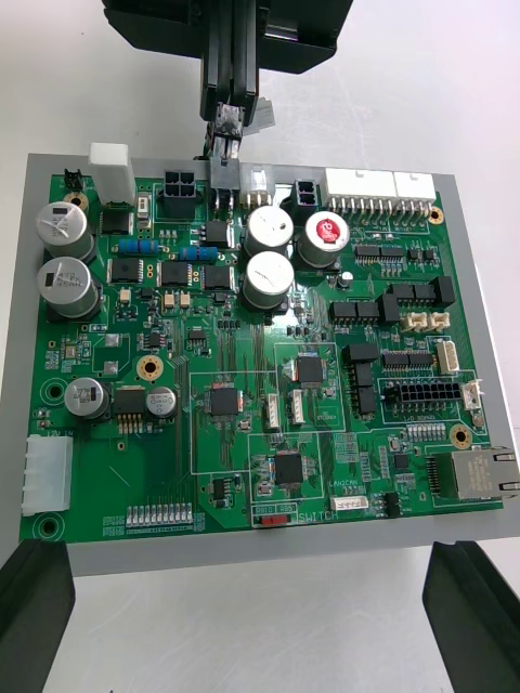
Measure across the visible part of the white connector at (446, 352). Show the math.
Real size: about 1.4 cm
Endpoints: (445, 340), (450, 373)
Apparent size = sqrt((450 - 445)^2 + (373 - 340)^2) = 33 px
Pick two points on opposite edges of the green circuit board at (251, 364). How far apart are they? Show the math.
Real size: about 16.9 cm
Endpoints: (34, 358), (475, 371)
Apparent size = sqrt((475 - 34)^2 + (371 - 358)^2) = 441 px
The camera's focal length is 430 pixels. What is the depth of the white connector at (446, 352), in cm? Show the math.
Distance = focal length * real size / apparent size = 430 * 1.4 / 33 = 18.2 cm
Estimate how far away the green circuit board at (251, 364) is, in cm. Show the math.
Distance = focal length * real size / apparent size = 430 * 16.9 / 441 = 16.5 cm
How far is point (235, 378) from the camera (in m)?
0.158
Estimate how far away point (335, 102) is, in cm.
41.5
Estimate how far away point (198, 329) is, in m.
0.161
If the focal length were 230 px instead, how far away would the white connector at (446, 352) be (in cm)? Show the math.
Distance = focal length * real size / apparent size = 230 * 1.4 / 33 = 9.8 cm
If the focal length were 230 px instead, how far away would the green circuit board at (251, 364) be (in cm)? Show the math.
Distance = focal length * real size / apparent size = 230 * 16.9 / 441 = 8.8 cm
